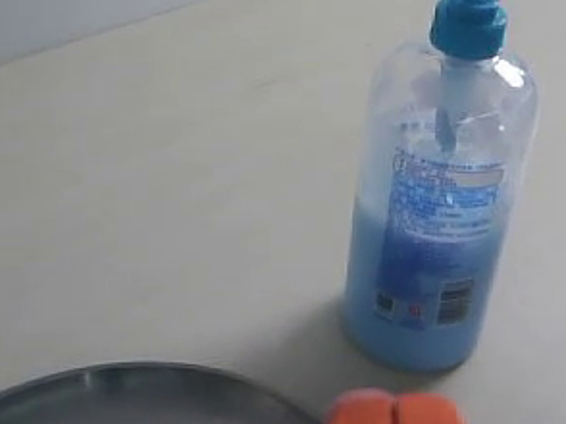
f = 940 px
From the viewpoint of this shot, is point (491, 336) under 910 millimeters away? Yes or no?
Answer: yes
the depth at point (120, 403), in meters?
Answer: approx. 0.501 meters
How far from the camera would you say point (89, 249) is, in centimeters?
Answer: approx. 60.5 centimeters
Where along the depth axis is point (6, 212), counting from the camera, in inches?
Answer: approx. 24.8 inches
